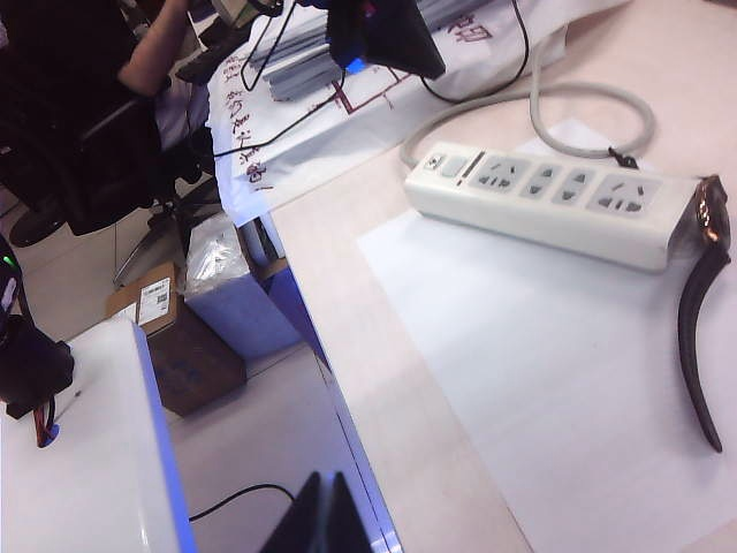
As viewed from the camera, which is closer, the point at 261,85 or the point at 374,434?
the point at 374,434

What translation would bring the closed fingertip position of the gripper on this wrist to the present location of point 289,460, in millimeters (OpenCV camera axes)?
(-199, 412, 1178)

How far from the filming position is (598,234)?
0.32m

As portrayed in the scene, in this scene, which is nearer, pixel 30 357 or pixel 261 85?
pixel 30 357

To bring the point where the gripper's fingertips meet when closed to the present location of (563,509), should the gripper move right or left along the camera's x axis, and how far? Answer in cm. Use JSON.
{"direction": "right", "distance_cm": 10.0}

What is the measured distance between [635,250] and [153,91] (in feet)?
4.26

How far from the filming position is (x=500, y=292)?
355 millimetres

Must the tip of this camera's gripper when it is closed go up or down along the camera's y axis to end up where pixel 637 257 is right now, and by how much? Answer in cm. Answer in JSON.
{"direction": "up", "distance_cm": 4.8}

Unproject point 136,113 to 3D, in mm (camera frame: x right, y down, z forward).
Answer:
(-636, -430, 1403)

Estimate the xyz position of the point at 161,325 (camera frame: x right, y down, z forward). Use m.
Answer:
(-0.515, 0.122, 1.268)

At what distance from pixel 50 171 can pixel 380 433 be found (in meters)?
1.50

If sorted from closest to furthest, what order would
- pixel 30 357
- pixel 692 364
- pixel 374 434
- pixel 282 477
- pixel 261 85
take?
pixel 692 364
pixel 374 434
pixel 30 357
pixel 261 85
pixel 282 477

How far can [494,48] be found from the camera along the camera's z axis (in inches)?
19.84

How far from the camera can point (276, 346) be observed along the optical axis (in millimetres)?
1501

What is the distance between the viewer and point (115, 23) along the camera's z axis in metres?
1.28

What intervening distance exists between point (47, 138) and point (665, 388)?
1547mm

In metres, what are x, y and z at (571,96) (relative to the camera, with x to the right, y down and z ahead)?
(0.174, -0.158, 0.466)

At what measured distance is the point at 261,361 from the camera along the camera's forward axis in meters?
1.52

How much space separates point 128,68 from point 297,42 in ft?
2.85

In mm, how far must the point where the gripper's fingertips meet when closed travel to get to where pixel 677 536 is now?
213

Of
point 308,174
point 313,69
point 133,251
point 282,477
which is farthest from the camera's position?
point 133,251

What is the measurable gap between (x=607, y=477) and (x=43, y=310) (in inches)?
94.66

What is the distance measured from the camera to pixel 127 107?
135.5 cm

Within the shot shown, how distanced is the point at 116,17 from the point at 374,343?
129.6cm

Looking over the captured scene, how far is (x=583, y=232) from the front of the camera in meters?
0.33

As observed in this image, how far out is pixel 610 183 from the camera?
0.33m
